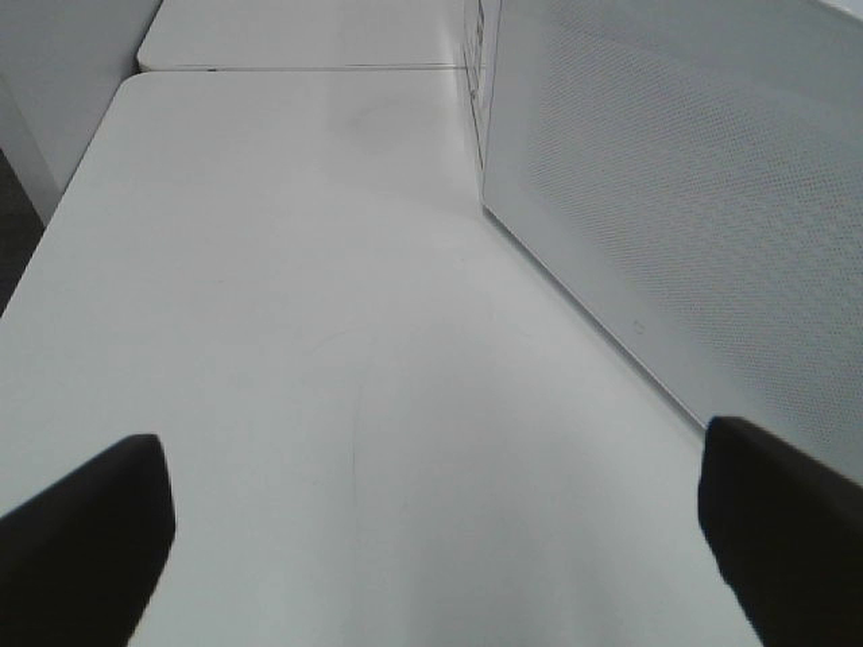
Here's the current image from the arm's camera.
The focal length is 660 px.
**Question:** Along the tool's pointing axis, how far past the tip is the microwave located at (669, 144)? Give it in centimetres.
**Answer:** The microwave located at (669, 144) is 25.0 cm ahead.

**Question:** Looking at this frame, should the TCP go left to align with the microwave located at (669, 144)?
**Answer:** No

